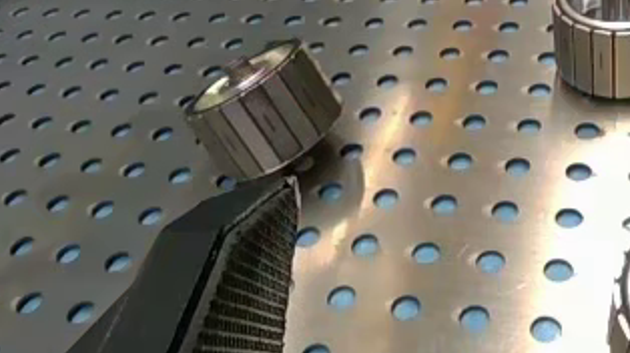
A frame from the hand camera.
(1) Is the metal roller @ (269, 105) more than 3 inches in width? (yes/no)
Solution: no
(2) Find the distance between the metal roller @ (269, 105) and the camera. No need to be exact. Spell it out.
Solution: eight inches
